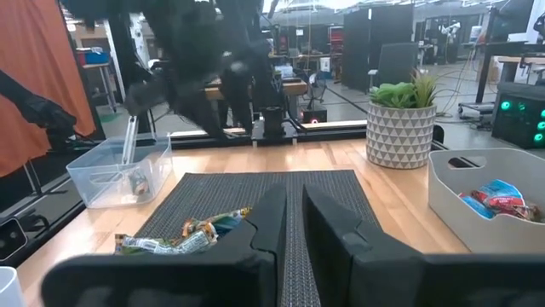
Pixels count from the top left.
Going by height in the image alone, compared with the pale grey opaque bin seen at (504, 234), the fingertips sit higher.
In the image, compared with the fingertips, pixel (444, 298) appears lower.
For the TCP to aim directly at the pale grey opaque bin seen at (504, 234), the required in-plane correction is 225mm right and 118mm down.
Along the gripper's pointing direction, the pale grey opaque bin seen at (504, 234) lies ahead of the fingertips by 134mm.
